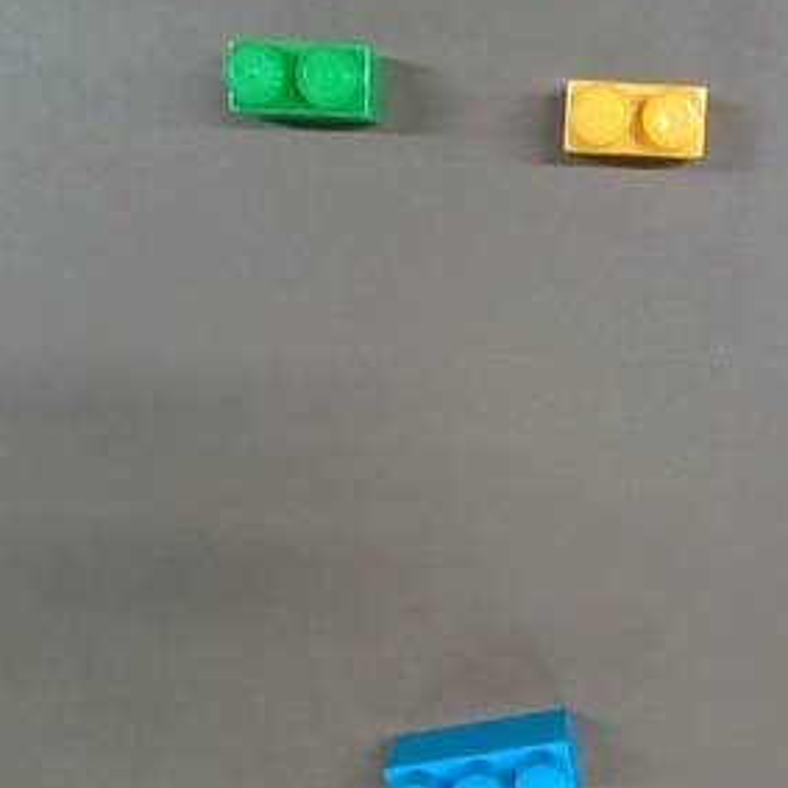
### For this image, determine the depth of the green brick. Report lengths in inches.
I'd say 18.6 in.

### The green brick — real length? Report lengths in inches.
around 2.6 in

### Teleop here, how wide is the green brick so I can set the jaws? Report lengths in inches.
Best guess: 1.3 in.

